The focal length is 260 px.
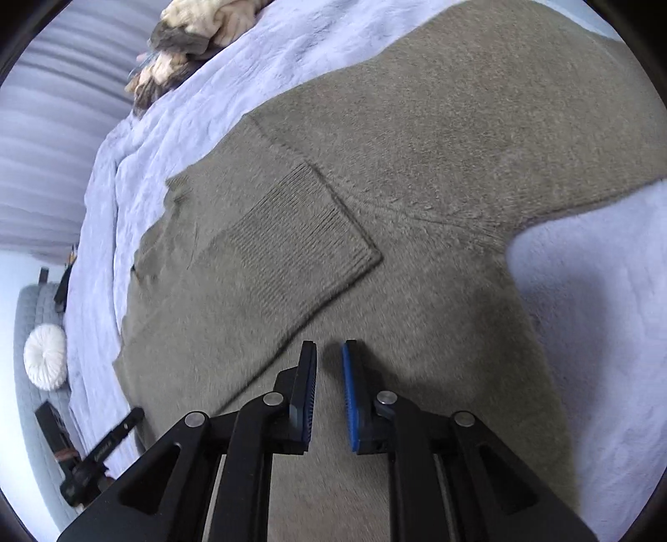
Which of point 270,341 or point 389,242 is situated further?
point 270,341

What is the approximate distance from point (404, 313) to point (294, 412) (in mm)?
63

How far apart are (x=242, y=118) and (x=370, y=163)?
5.64 inches

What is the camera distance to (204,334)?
0.571ft

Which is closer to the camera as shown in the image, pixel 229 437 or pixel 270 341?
pixel 229 437

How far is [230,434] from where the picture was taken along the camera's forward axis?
6.8 cm

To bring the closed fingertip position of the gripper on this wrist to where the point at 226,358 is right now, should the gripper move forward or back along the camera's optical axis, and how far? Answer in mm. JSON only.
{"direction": "forward", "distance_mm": 31}

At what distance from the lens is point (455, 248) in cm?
10.0

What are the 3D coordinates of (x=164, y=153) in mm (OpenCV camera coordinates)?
(-215, -176, 258)

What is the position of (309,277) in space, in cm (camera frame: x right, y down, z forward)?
(-0.9, -0.4, 13.1)

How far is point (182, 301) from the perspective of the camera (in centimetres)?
19.4

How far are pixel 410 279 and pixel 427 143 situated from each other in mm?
68

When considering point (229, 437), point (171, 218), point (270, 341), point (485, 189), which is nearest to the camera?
point (229, 437)

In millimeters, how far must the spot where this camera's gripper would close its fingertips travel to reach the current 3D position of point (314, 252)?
54

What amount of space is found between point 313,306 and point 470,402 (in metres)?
0.09

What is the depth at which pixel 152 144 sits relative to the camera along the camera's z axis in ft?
1.04

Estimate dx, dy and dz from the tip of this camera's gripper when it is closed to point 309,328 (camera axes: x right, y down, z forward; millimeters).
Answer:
(-10, -14, 3)

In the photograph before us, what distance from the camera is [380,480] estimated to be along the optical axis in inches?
3.97

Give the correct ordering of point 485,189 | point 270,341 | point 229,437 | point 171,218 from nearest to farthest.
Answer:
point 229,437 < point 485,189 < point 270,341 < point 171,218

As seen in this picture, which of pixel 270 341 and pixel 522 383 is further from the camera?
pixel 270 341

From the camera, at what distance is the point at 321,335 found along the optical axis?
128 mm

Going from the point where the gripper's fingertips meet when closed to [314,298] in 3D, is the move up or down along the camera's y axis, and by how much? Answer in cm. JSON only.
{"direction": "up", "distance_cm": 3.0}

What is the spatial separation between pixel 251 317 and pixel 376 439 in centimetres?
10.7

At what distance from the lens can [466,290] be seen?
97 mm

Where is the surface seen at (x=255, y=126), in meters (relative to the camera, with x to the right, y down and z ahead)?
(-0.058, -0.128, 0.173)

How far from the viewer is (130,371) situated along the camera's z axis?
258mm

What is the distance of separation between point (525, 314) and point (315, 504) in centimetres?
15.4
